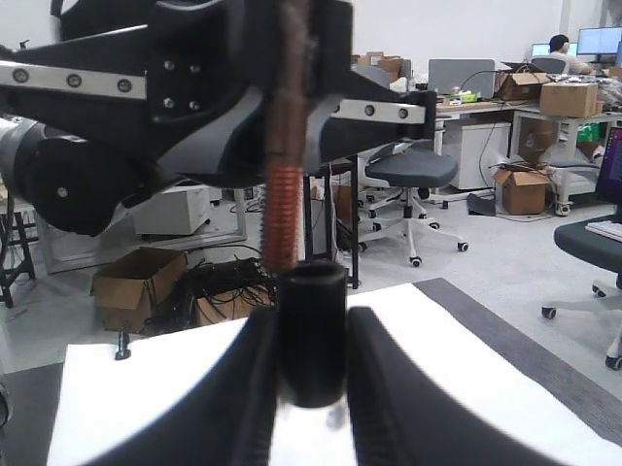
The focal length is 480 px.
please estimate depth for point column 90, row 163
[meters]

Estimated at 0.254 m.

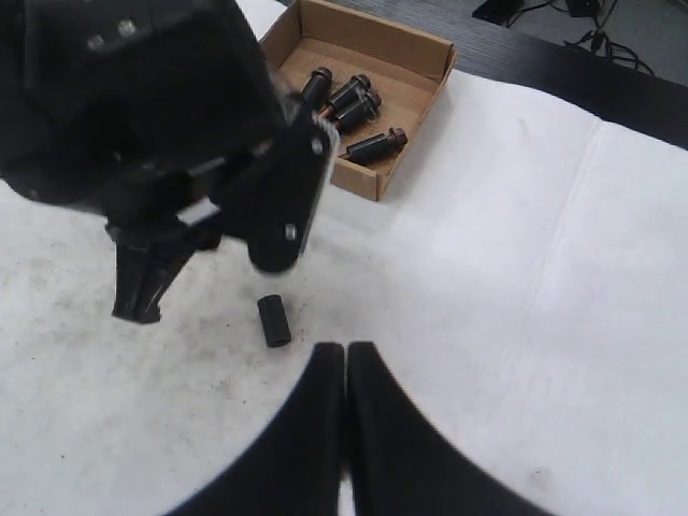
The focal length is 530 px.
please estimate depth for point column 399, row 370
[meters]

Estimated at 0.365 m.

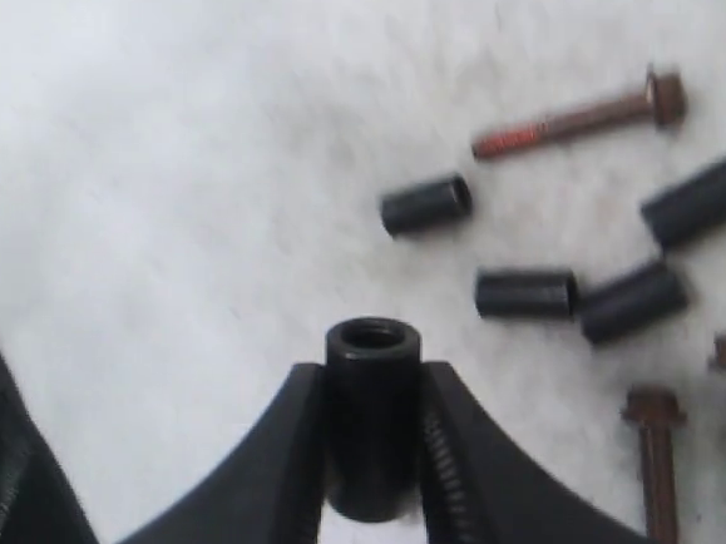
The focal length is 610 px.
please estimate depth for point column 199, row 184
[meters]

Estimated at 0.317 m.

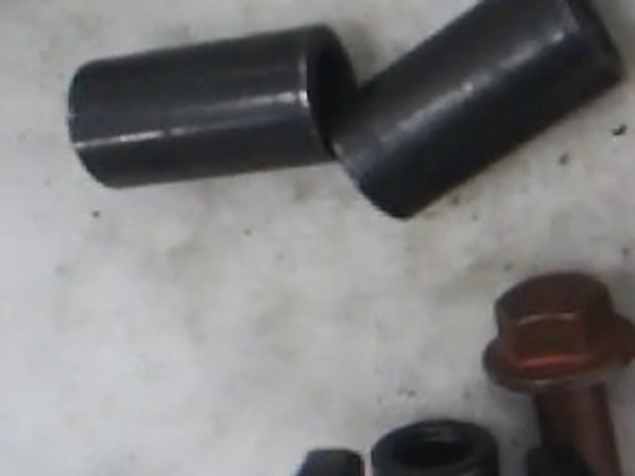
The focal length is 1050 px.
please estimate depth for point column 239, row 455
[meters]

Estimated at 0.165 m.

